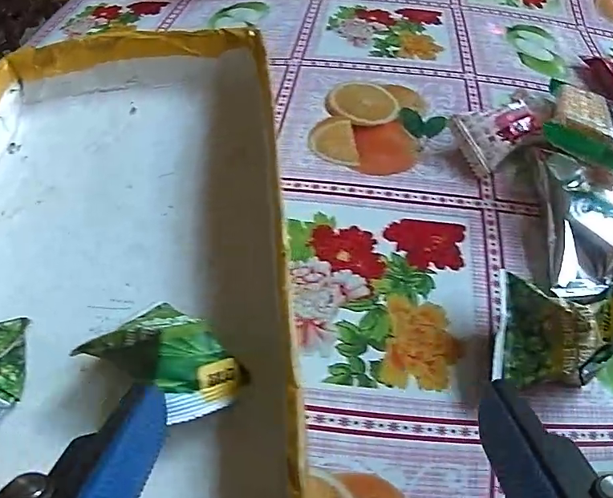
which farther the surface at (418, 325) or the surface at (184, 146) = the surface at (184, 146)
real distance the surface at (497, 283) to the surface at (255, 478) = 13.6 cm
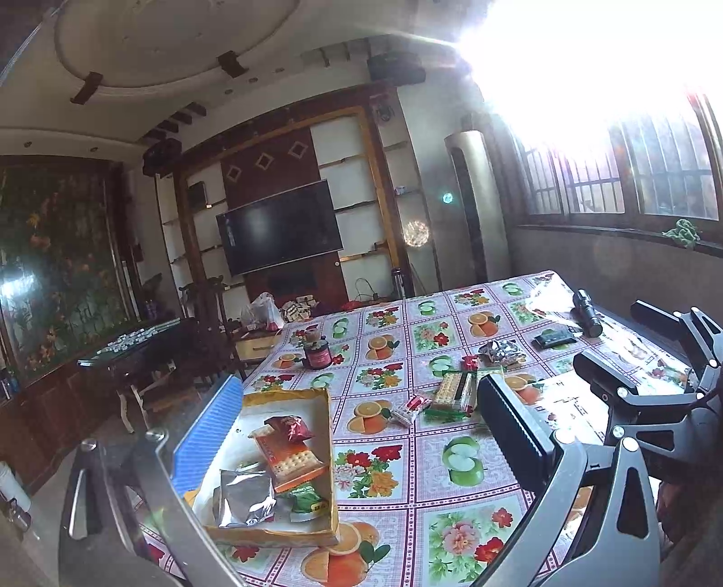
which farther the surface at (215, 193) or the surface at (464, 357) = the surface at (215, 193)
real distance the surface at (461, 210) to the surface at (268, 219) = 182.4 cm
